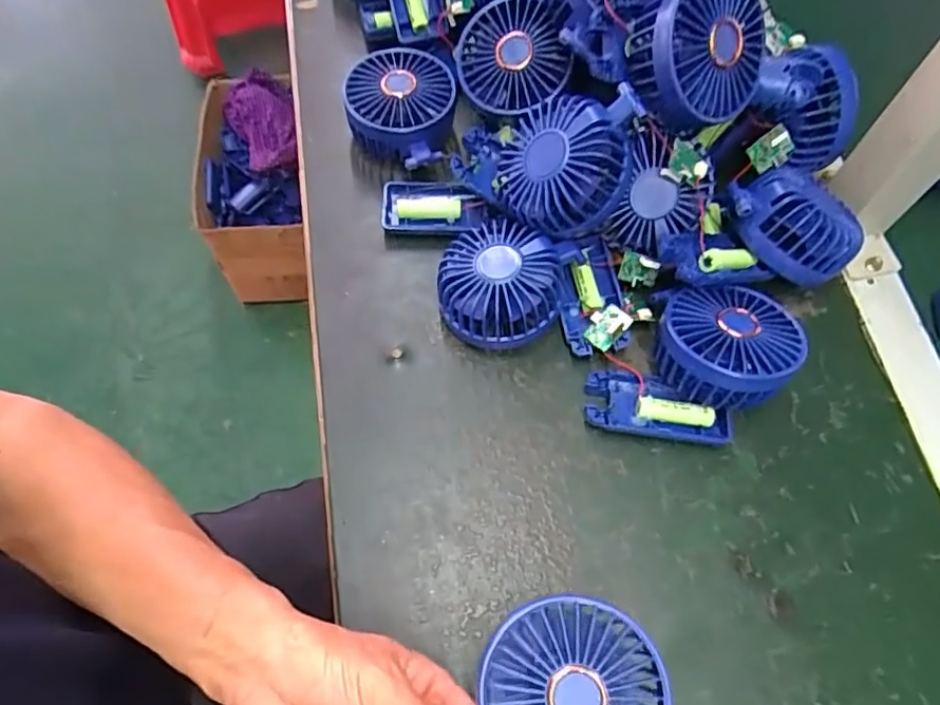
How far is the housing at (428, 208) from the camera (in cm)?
47.5
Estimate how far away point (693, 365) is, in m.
0.378
